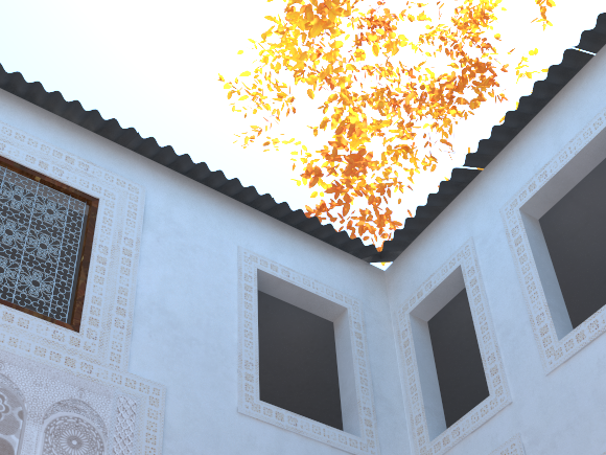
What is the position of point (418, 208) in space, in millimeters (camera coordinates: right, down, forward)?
(714, -108, 5795)

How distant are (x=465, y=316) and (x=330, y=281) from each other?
4.19ft

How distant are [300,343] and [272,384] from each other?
0.50 meters

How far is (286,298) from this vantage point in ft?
18.1

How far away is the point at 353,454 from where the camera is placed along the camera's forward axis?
4.74 metres

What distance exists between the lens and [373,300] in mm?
5827

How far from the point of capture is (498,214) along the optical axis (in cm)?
530

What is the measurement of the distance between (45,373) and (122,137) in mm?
1883

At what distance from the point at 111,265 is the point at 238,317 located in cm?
75

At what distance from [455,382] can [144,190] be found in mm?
3017

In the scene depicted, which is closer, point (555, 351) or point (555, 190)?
point (555, 351)

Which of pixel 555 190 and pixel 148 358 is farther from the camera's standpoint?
pixel 555 190

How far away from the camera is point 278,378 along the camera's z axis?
6819 millimetres

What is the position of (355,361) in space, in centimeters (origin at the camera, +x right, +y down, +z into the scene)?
(31, 77, 529)

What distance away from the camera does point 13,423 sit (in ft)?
12.0

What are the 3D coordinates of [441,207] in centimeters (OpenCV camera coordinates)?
(88, -12, 595)

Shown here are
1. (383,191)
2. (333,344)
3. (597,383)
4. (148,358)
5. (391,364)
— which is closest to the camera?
(597,383)

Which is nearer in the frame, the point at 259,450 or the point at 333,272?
the point at 259,450

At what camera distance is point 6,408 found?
370 cm

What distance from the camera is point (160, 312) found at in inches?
182

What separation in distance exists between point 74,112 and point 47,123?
0.19 m

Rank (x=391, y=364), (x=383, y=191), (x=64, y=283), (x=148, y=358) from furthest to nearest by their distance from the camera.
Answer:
(x=383, y=191) → (x=64, y=283) → (x=391, y=364) → (x=148, y=358)

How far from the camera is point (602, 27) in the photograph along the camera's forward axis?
5067 mm
